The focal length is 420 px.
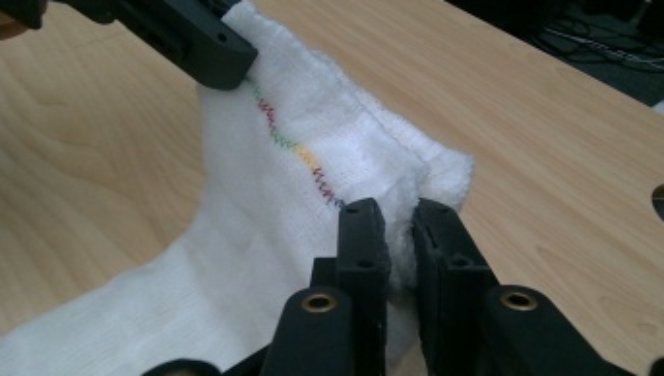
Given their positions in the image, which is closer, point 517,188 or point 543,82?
point 517,188

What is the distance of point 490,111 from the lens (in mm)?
304

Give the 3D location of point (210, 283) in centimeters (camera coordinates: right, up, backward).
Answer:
(-5.7, -4.5, -20.1)

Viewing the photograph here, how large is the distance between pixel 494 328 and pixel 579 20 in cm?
205.9

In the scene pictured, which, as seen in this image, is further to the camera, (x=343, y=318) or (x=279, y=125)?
(x=279, y=125)

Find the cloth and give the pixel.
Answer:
(270,212)

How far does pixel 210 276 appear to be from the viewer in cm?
20.2

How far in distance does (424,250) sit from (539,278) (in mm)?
159

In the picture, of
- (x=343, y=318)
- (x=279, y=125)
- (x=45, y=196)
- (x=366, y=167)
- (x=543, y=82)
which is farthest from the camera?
(x=543, y=82)

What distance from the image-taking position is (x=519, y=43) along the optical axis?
1.213ft

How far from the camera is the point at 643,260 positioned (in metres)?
0.218

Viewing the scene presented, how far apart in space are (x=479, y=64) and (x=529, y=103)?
2.27 inches

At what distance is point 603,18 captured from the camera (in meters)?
1.719

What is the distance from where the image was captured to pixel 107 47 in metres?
0.352

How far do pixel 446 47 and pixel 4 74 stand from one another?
34.1cm

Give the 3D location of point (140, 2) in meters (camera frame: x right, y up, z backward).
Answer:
(-0.059, 0.057, -0.136)

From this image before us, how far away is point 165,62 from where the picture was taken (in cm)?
33.8

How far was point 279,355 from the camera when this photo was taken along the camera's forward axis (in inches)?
2.19
